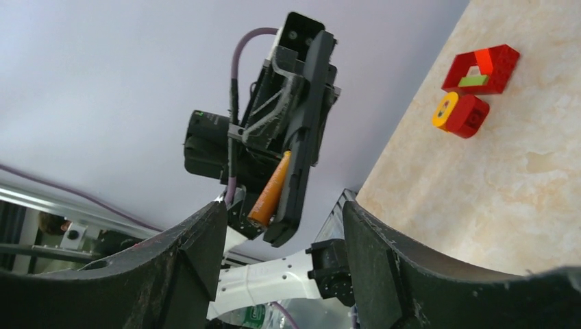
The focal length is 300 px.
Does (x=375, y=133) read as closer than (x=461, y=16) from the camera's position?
No

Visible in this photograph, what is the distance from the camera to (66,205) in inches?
26.75

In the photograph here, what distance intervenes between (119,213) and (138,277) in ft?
2.536

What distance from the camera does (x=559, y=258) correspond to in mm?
305

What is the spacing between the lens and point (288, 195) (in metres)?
0.136

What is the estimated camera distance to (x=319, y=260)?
18.17 inches

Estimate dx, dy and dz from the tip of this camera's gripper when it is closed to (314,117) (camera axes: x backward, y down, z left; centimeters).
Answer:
(-1.4, -4.7, -1.7)

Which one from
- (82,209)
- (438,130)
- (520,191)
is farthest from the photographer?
(82,209)

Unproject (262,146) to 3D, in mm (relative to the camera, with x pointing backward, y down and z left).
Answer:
(-234, -16, 23)

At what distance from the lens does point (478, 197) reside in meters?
0.416

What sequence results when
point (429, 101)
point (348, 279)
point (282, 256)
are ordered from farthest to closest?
1. point (282, 256)
2. point (429, 101)
3. point (348, 279)

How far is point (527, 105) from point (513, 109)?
0.019 m

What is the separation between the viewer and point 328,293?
1.483 ft

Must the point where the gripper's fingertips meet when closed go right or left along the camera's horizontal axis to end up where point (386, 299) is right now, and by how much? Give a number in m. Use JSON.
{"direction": "right", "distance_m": 0.031}

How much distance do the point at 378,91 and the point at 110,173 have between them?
656 millimetres

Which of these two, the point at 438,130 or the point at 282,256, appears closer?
the point at 438,130

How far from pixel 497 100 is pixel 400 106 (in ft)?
0.911

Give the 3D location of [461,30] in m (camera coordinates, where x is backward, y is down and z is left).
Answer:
(-0.577, -0.268, -0.336)

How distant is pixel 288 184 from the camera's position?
14.0cm

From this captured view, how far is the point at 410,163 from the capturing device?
57.8cm

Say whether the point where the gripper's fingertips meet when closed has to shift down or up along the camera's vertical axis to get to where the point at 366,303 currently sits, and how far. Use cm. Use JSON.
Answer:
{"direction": "down", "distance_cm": 2.8}

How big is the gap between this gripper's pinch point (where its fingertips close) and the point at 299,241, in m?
0.717

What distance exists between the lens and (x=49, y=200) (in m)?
0.675

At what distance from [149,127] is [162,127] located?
1.06 inches

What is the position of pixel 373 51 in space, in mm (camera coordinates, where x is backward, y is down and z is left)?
(-657, -257, -183)

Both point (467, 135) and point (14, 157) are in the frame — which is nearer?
point (467, 135)

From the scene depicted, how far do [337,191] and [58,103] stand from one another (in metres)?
0.666
